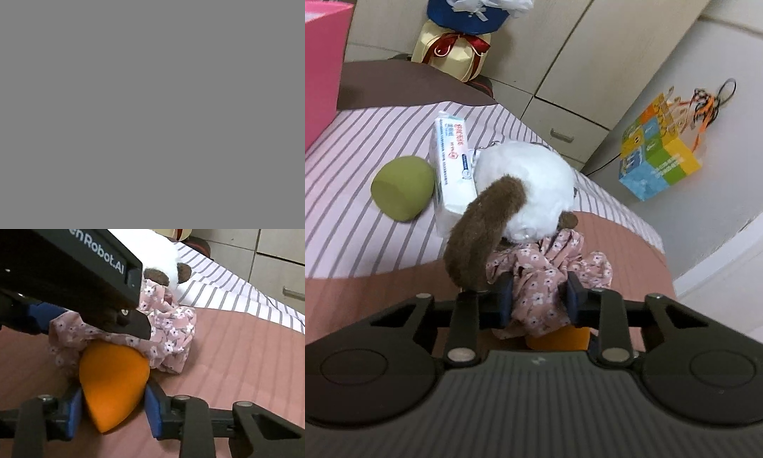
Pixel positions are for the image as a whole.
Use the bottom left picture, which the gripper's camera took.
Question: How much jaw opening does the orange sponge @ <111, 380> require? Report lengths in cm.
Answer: 3.3cm

